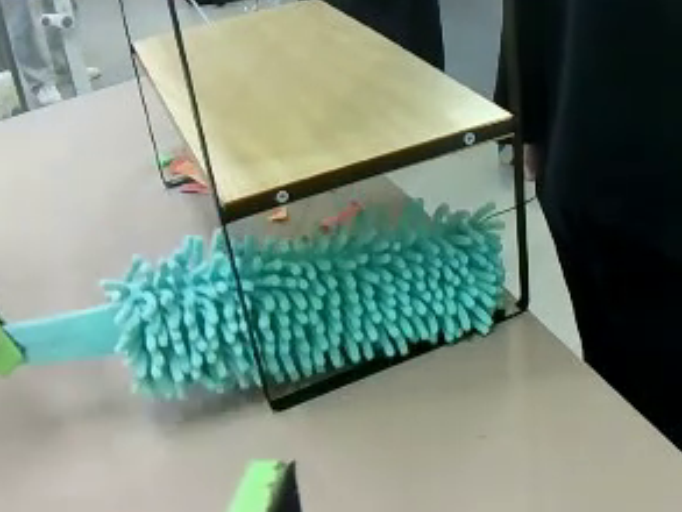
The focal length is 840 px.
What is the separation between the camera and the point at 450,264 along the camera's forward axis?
0.595m

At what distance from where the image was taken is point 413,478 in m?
0.506

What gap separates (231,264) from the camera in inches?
21.07

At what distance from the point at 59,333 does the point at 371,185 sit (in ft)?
1.259

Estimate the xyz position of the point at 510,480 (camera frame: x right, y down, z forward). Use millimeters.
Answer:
(100, 137, 491)

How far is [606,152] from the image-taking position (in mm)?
660

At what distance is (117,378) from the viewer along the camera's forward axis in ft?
2.091

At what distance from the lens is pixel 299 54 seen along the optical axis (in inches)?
27.98

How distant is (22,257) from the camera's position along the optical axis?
2.702 feet

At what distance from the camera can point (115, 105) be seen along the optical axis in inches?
45.19

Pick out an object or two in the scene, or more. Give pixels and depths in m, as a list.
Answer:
- shelf (317, 94): 0.624 m

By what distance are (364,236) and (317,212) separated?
21.7 centimetres

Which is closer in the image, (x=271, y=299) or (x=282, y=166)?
(x=282, y=166)

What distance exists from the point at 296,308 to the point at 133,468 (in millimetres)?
158

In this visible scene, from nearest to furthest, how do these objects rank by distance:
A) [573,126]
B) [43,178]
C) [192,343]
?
[192,343] → [573,126] → [43,178]

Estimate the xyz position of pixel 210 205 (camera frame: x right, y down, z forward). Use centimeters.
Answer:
(-13.4, -5.0, 85.2)

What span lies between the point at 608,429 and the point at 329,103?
0.984 ft

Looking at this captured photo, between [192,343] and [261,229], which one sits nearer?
[192,343]
